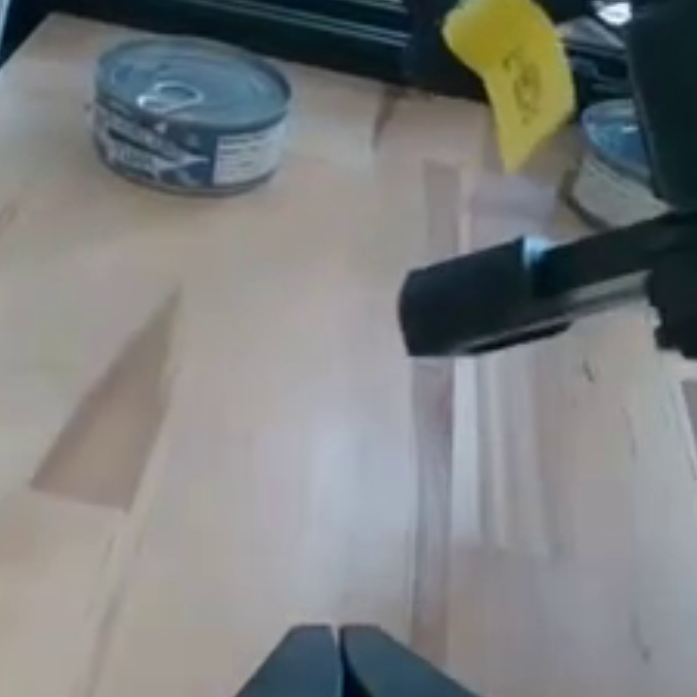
I want to know how far the silver-lidded can at x=193, y=100 is from the camera. Give it in mm. Answer in JSON. Answer: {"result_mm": 414}
Looking at the silver-lidded can at x=193, y=100, how wide is it, in mm? Answer in JSON. Answer: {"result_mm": 80}
